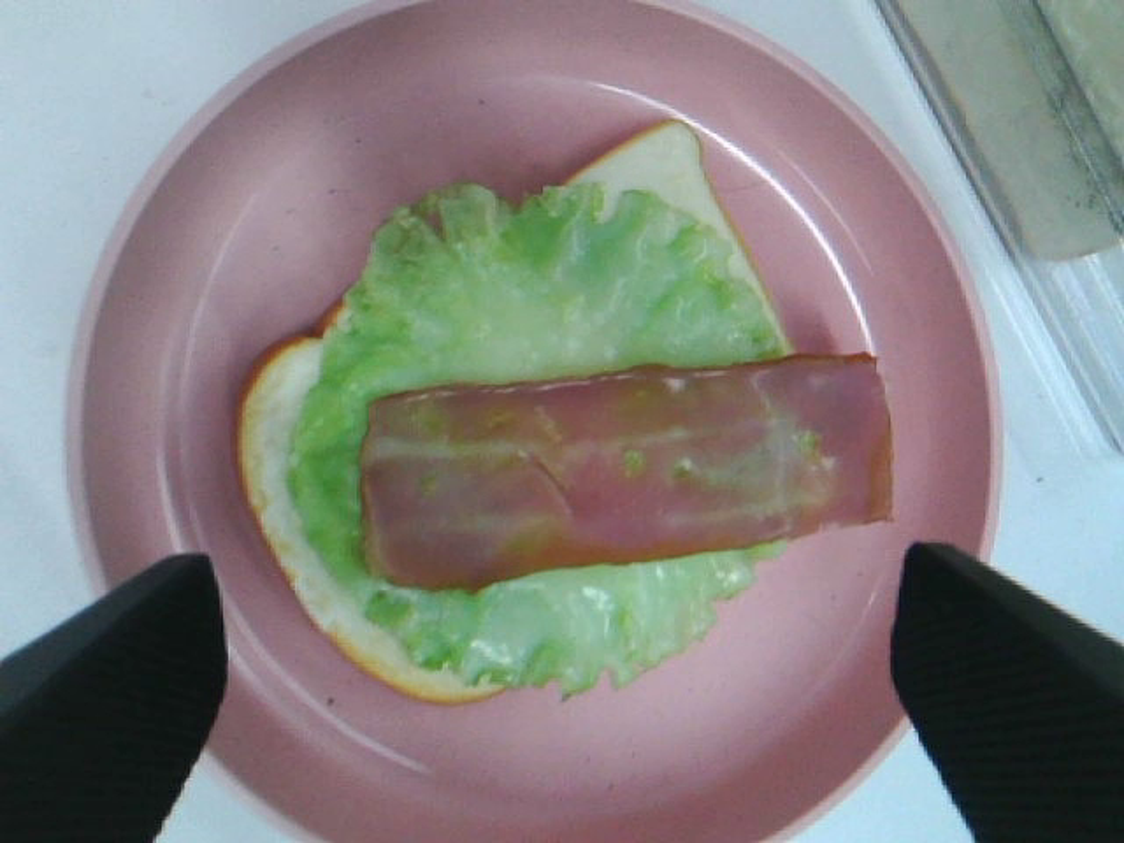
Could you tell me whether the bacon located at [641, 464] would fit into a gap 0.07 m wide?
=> Yes.
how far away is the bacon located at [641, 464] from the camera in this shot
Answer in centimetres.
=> 19.3 cm, roughly.
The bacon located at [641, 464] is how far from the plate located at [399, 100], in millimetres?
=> Roughly 100 mm.
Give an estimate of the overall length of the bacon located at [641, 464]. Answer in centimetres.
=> My estimate is 12.3 cm.
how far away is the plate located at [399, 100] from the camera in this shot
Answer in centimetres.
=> It's roughly 20.0 cm from the lens.
